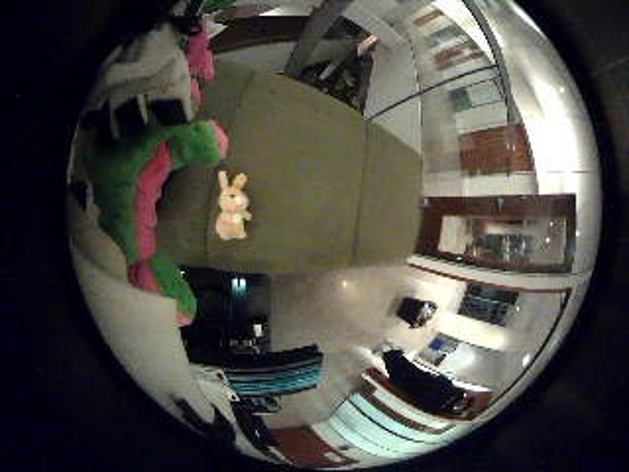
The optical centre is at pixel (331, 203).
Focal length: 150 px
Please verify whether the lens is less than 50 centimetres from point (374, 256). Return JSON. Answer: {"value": false}
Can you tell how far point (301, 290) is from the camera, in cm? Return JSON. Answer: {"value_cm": 97.8}
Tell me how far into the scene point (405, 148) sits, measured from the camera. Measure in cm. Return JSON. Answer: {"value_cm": 86.4}
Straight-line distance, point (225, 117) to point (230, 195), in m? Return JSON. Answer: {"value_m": 0.276}
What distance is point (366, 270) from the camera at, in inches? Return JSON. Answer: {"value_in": 51.5}
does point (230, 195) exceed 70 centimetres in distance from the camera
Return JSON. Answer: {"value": false}
